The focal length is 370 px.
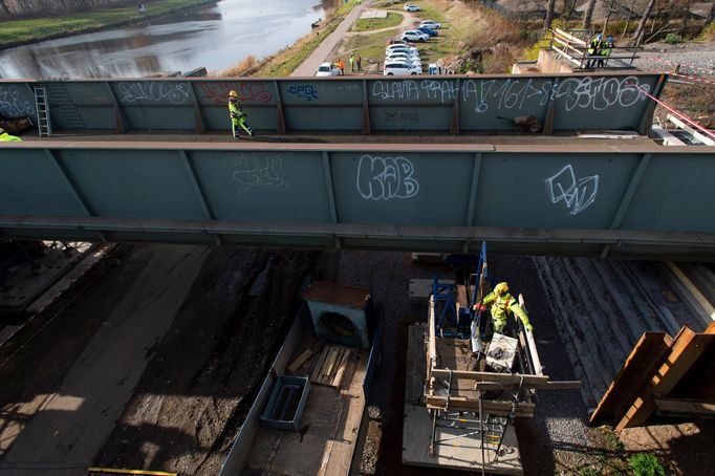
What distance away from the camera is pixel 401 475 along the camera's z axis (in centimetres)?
618

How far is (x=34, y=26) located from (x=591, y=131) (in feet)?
255

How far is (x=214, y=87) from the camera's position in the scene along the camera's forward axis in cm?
995

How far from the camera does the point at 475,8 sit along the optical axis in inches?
1515

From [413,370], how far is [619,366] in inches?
145

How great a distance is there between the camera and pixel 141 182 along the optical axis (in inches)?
237

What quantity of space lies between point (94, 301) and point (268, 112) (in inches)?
274

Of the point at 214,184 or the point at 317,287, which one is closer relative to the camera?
the point at 214,184

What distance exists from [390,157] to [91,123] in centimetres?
1031

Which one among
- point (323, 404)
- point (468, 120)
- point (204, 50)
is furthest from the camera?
point (204, 50)

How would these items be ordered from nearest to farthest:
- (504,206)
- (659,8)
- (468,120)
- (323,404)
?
1. (504,206)
2. (323,404)
3. (468,120)
4. (659,8)

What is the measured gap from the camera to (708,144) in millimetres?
7066

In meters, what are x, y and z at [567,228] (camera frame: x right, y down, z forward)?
(3.15, -0.15, 5.59)

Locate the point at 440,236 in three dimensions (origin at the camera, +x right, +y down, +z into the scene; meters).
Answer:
(1.28, -0.02, 5.71)

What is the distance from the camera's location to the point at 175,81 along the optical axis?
9.97 meters

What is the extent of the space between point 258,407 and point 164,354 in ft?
12.1

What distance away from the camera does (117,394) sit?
7.82m

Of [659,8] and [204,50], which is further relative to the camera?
[204,50]

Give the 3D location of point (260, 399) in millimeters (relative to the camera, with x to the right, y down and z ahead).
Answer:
(-1627, 2718, 6250)

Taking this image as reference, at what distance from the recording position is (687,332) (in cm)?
509

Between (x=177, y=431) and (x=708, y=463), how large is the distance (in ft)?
29.6

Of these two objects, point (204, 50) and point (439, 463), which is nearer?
point (439, 463)

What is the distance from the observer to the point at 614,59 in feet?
51.9
